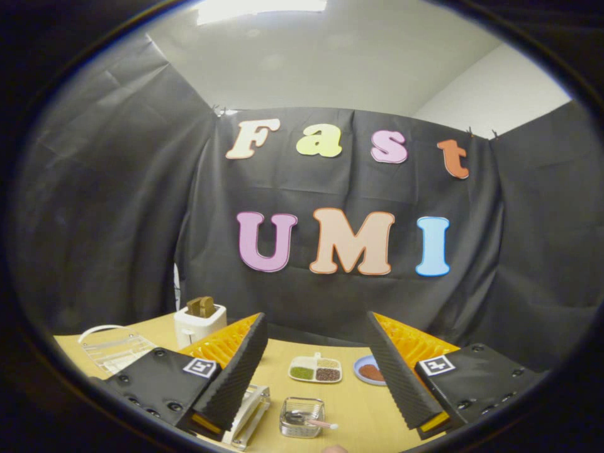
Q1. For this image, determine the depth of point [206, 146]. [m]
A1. 1.061 m

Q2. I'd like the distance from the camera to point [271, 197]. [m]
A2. 0.933 m

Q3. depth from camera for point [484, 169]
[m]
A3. 0.784 m

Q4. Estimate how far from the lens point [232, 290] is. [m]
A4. 0.864 m

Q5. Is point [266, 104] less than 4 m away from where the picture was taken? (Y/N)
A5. Y

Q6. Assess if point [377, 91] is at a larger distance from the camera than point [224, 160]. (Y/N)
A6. Y

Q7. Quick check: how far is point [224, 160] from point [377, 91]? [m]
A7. 2.070 m

